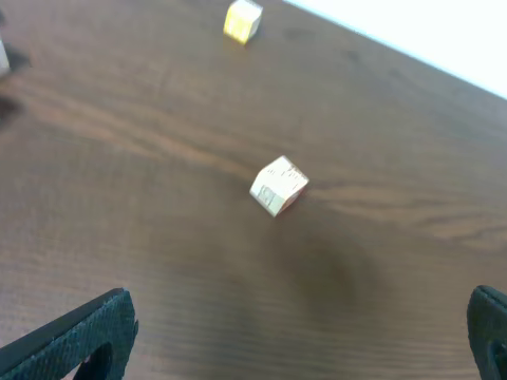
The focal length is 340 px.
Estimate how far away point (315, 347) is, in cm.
23.4
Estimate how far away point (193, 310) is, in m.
0.217
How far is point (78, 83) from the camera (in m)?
0.278
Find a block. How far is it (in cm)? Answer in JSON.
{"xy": [281, 181], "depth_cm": 26.5}
